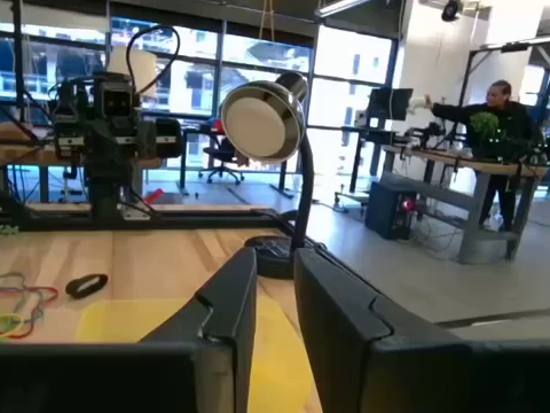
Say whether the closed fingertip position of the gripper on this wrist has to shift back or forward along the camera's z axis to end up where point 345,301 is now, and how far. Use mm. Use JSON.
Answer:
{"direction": "back", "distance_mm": 32}

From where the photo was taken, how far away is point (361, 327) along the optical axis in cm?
6.8

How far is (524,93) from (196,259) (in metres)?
4.70

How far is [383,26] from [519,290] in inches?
130.12

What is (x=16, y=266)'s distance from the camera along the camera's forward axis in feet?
1.68

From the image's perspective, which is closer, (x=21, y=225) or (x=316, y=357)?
(x=316, y=357)

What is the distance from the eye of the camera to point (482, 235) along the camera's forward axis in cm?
320.1

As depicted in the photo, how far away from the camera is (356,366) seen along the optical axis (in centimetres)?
7.0

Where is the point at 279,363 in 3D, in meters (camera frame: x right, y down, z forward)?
(0.003, 0.152, 0.365)

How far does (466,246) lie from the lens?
3.22m

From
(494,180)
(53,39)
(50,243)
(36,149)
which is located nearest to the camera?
(50,243)

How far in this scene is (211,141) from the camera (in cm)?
437.7

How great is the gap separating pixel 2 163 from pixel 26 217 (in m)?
1.00

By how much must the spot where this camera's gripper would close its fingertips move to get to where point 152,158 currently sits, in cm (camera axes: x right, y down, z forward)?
(-18.5, -8.9, 43.7)

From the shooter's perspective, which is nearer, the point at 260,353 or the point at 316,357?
the point at 316,357

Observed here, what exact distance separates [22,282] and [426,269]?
2.99 meters

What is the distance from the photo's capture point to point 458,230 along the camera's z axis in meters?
3.69

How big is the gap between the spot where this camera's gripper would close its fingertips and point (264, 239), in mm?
564

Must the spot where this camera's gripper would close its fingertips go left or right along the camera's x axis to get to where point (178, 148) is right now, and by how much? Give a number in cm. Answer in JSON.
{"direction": "left", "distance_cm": 15.6}

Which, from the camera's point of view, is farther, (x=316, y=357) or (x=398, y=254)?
(x=398, y=254)

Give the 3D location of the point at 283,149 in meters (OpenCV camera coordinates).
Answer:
(0.011, -0.081, 0.540)

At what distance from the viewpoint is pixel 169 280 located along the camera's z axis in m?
0.54

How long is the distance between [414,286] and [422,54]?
285.2cm

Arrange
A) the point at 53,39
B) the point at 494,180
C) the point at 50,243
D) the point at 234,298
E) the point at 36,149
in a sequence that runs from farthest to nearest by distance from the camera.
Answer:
the point at 53,39 → the point at 494,180 → the point at 36,149 → the point at 50,243 → the point at 234,298

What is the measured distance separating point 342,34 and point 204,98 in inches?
71.05

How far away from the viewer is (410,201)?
3.54m

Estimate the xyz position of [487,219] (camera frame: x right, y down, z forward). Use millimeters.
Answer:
(1786, 111, 3272)
